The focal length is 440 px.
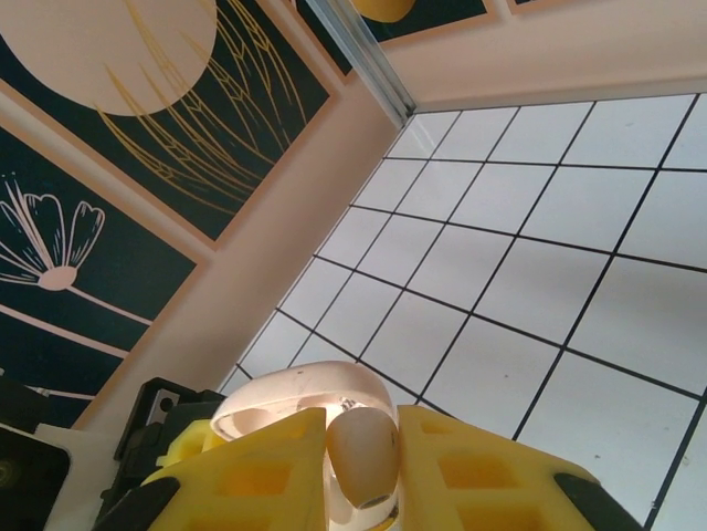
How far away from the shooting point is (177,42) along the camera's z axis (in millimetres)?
577

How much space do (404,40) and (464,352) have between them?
508 millimetres

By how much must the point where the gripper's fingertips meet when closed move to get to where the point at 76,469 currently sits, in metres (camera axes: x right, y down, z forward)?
(-0.099, 0.035, 0.058)

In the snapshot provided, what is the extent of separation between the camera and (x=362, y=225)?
65.2 centimetres

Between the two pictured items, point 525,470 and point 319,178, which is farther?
point 319,178

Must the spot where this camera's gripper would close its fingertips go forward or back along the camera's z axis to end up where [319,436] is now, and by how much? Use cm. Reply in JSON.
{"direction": "back", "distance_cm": 1.7}

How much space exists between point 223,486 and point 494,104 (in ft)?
2.20

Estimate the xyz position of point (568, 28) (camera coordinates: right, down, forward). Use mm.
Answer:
(251, -282, 505)

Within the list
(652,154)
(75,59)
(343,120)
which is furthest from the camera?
(343,120)

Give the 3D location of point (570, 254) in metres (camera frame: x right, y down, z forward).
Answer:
(0.209, -0.015, 0.417)

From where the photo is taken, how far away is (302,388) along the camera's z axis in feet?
0.35

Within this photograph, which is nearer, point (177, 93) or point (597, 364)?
point (597, 364)

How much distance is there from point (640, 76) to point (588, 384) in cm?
38.0

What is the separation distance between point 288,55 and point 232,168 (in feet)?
0.65

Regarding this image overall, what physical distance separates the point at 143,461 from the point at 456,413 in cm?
30.2

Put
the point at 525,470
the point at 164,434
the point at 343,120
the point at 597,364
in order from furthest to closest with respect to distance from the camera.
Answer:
1. the point at 343,120
2. the point at 597,364
3. the point at 164,434
4. the point at 525,470

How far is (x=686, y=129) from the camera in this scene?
0.42 meters

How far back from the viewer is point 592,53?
513 mm

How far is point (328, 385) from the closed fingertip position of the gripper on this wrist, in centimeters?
1.6

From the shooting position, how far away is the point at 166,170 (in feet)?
1.98

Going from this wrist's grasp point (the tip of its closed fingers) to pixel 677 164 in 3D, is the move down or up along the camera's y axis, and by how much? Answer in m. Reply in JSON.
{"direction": "up", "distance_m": 0.133}

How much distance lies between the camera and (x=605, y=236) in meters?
0.41

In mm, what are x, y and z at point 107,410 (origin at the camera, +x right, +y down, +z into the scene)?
(-352, 202, 621)

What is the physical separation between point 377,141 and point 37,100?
0.51 m

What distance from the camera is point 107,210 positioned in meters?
0.57

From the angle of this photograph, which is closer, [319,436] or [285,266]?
[319,436]

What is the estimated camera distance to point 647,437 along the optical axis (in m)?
0.30
